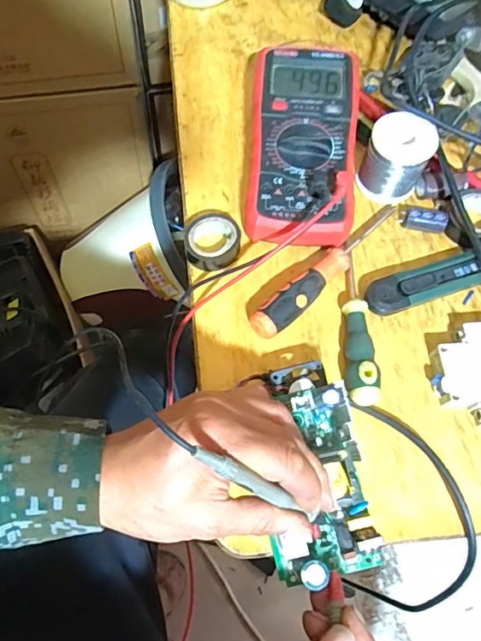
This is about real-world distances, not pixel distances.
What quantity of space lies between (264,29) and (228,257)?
0.29m

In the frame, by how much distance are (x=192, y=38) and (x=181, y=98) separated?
93 mm

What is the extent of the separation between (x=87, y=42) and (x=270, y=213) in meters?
0.40

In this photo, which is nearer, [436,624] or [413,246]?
[413,246]

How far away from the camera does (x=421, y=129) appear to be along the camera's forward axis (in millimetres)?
420

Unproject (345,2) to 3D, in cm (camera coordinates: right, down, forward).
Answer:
(10.6, -32.4, 52.9)

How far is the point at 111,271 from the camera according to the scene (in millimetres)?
795

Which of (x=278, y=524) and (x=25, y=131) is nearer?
(x=278, y=524)

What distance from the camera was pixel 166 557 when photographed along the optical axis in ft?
2.50

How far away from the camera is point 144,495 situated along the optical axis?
9.92 inches

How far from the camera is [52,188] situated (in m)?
0.82

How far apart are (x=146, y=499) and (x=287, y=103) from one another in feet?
1.13

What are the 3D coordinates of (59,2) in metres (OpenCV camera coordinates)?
(-0.207, -0.361, 0.566)

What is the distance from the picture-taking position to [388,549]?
0.83m

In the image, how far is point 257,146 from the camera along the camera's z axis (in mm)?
419

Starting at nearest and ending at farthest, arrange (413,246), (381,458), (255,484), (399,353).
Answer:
(255,484), (381,458), (399,353), (413,246)

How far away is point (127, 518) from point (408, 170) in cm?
34.9

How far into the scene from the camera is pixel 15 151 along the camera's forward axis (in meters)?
0.74

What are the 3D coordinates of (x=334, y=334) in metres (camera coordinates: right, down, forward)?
(0.075, 0.012, 0.395)

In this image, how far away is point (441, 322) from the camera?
1.321 feet

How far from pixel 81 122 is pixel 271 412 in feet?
1.99

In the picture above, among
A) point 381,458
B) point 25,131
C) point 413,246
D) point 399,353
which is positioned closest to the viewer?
point 381,458

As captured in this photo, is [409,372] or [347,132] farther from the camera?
[347,132]
